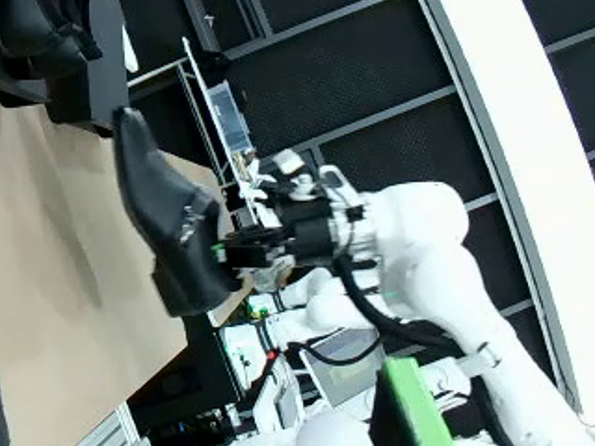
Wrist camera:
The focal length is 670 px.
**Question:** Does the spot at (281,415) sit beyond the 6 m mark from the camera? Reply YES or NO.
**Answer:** NO

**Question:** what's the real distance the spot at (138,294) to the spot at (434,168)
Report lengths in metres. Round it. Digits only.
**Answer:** 4.1

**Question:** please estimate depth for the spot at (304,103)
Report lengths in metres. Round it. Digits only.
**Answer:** 5.0

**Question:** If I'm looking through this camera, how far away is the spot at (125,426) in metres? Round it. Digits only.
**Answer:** 1.1

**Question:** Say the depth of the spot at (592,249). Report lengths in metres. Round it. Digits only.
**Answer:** 4.4

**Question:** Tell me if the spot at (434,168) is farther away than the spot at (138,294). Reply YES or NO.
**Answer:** YES

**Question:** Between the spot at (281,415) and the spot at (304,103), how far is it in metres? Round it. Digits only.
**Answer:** 3.0

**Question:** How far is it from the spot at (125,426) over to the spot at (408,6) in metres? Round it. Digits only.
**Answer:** 4.5

